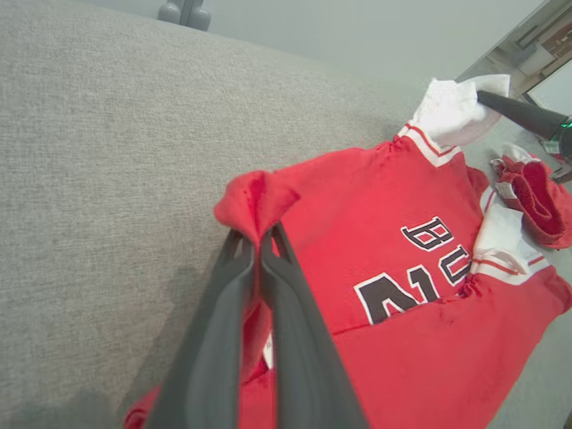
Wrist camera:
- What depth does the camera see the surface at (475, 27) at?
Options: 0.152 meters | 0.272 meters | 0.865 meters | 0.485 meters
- 0.865 meters
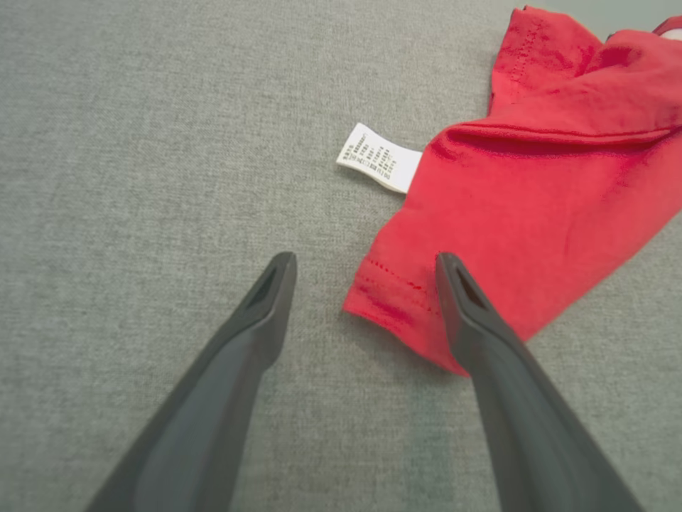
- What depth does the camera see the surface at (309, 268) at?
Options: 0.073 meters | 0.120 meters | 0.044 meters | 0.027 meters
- 0.120 meters
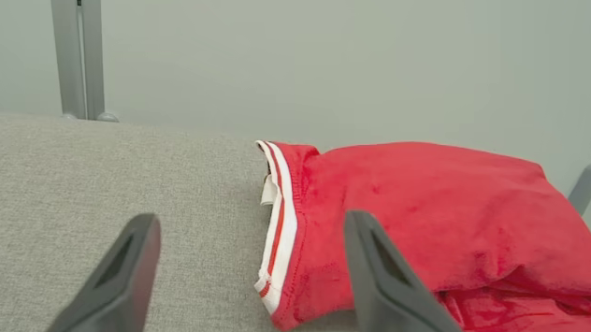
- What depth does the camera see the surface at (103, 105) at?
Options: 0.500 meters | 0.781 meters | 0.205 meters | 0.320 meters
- 0.781 meters
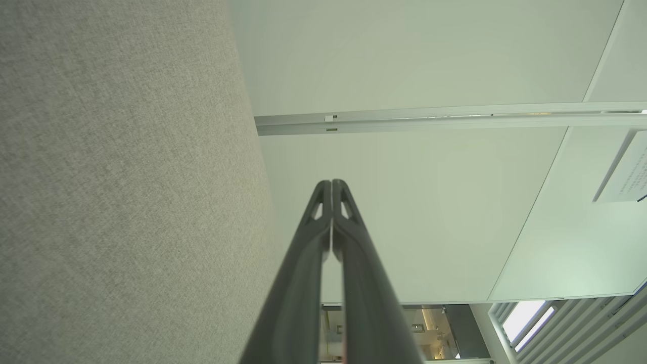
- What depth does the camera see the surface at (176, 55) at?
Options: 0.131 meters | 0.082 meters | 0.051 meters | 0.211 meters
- 0.211 meters
